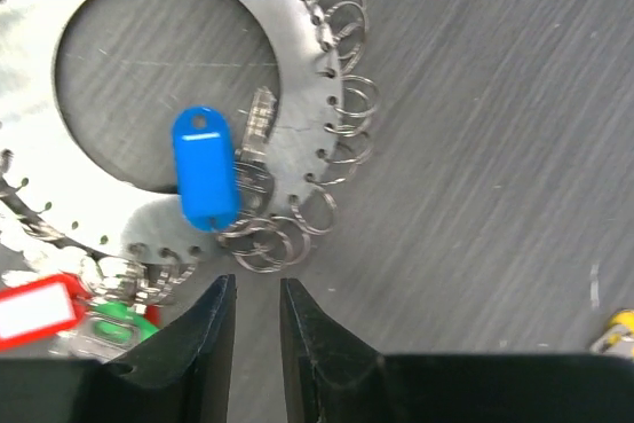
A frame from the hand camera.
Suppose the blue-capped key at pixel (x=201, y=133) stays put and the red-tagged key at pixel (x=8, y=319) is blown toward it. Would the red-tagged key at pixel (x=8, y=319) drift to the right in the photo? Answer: yes
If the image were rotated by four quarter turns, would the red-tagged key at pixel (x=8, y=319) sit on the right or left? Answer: left
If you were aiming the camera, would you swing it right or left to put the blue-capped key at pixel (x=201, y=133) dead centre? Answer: left
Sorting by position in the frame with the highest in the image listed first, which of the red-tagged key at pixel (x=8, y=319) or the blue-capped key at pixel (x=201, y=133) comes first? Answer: the blue-capped key
